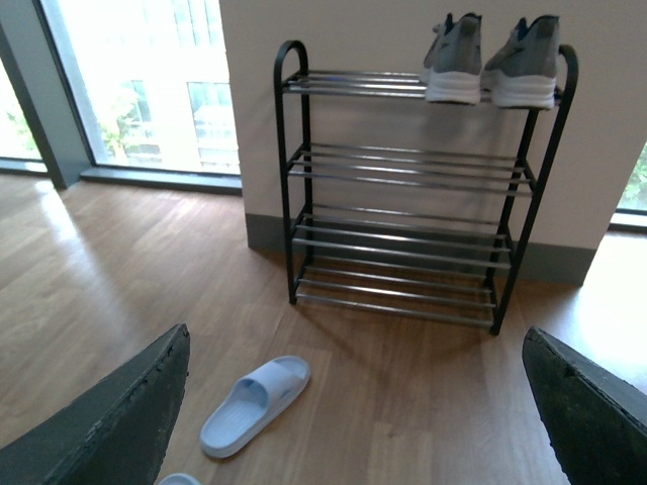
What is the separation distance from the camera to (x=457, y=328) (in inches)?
34.25

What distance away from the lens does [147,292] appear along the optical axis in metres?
0.982

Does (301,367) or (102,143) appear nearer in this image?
(301,367)

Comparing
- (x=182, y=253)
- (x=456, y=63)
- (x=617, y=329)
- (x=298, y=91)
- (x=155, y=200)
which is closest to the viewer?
(x=456, y=63)

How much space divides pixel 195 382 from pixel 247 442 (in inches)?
6.71

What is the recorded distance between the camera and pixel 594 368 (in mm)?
81

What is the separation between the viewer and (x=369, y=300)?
3.123 ft

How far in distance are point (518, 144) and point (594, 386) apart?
905 millimetres

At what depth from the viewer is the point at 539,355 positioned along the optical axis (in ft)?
0.302

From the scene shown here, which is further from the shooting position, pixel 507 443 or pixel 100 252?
pixel 100 252

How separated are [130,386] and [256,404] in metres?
0.666

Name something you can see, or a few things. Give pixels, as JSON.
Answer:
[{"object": "wall", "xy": [354, 41]}]

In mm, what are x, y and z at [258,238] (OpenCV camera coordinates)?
(-185, -24, 1143)

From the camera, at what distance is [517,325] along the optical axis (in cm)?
88.2

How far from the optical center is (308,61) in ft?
2.798

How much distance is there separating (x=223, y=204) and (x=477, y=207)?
825 millimetres

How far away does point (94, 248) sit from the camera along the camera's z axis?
1.151 meters

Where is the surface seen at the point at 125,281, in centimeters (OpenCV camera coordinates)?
(-50.3, 8.7, 101.7)
